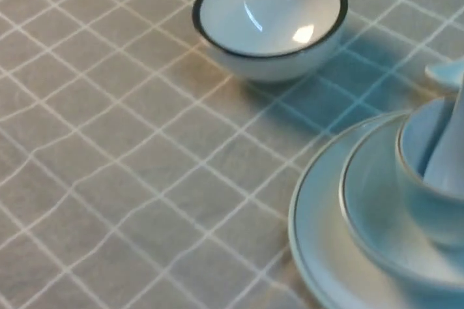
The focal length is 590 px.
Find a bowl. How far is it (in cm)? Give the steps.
Position in the image: (271, 7)
Endpoints: (194, 26), (345, 16)
Apparent size = √((345 − 194)² + (26 − 16)²) = 151 px
Real size ≈ 10.9 cm
Distance = focal length × real size ÷ apparent size = 590 × 10.9 ÷ 151 = 42.6 cm
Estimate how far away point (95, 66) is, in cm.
48.3
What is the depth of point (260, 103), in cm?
45.0
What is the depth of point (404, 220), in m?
0.368
